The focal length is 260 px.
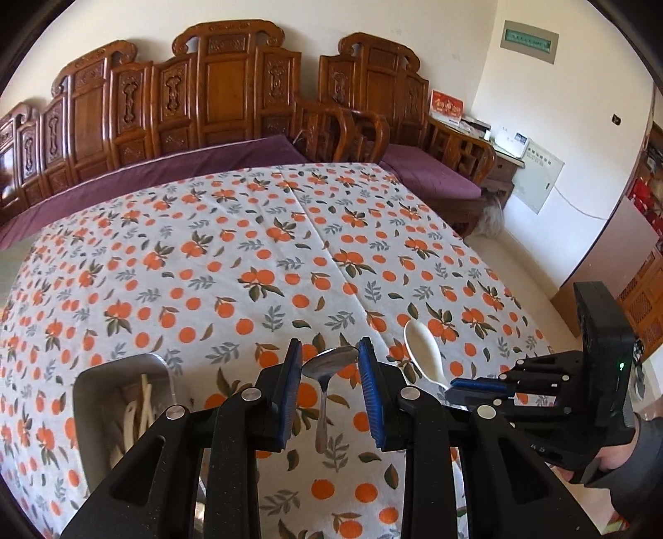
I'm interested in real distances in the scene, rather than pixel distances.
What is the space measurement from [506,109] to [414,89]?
722mm

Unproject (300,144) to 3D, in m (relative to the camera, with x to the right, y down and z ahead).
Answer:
(-0.130, -0.585, 0.972)

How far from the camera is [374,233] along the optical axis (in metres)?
0.437

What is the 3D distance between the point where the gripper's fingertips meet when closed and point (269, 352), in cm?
15.2

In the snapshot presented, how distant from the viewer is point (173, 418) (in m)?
0.061

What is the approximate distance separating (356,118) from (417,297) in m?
0.737

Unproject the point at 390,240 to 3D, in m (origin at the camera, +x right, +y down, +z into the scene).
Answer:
(0.103, -0.072, 0.430)

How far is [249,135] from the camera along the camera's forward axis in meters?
0.998

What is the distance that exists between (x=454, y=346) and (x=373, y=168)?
1.763ft

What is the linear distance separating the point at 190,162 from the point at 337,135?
565mm

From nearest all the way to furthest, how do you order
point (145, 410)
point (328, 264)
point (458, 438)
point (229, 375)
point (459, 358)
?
point (458, 438)
point (145, 410)
point (229, 375)
point (459, 358)
point (328, 264)

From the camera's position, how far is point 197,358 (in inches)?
9.40

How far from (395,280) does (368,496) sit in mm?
285

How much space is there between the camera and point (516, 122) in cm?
110.6

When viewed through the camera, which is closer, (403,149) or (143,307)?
(143,307)

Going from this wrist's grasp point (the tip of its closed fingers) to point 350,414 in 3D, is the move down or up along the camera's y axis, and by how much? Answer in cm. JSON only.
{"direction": "down", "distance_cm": 9.6}

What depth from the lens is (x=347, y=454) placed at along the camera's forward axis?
19.9 cm

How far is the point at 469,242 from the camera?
4.694ft

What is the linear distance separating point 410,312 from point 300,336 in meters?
0.150

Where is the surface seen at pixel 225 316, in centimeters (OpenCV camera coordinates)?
(-12.5, 4.0, 28.1)

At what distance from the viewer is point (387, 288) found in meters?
0.350

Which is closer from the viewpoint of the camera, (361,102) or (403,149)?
(361,102)

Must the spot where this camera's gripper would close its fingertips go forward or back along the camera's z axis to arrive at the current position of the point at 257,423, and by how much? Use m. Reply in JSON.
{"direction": "back", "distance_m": 0.062}

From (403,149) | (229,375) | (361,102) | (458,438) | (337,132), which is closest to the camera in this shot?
(458,438)

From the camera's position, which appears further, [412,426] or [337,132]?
[337,132]

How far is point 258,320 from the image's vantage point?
11.22 inches

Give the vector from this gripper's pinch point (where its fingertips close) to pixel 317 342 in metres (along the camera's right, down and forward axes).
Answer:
(-0.015, 0.032, 0.148)
